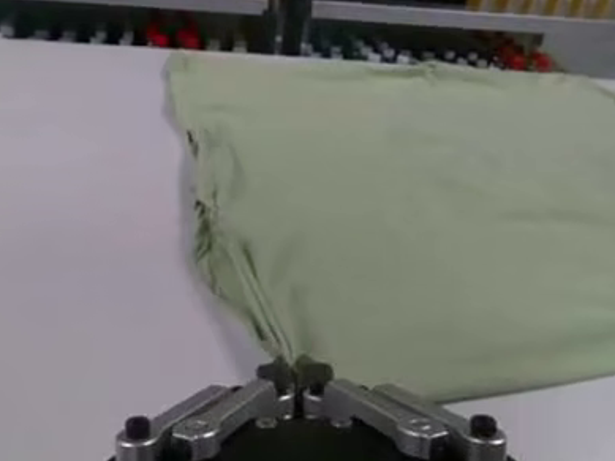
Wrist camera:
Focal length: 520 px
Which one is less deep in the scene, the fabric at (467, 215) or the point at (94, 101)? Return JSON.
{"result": "fabric at (467, 215)"}
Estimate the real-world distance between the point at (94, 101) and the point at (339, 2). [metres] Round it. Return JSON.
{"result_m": 0.97}
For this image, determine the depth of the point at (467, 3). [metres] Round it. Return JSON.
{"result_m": 1.41}
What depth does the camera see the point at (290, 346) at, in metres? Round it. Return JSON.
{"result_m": 0.25}
